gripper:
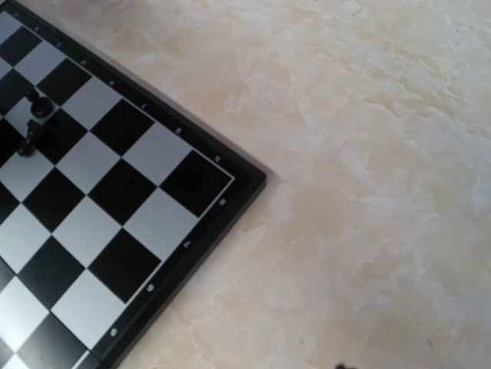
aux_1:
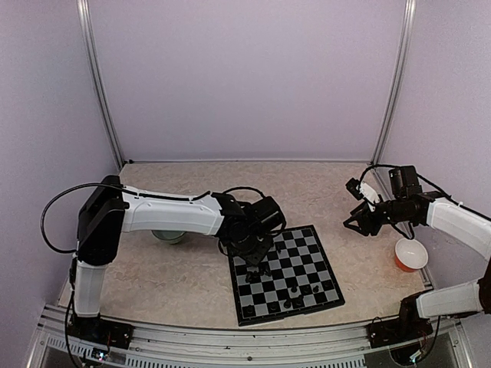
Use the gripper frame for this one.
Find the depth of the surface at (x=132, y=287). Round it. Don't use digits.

twenty-one centimetres

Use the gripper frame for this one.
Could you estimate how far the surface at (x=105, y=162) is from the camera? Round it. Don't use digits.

twenty-four centimetres

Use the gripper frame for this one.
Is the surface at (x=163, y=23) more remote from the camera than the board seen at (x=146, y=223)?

yes

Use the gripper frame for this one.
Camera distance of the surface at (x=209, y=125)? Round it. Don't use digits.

twenty-six centimetres

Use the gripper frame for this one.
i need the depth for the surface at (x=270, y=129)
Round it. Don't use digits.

twenty-six centimetres

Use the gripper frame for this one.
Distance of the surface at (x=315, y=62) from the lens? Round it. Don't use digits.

twenty-nine centimetres

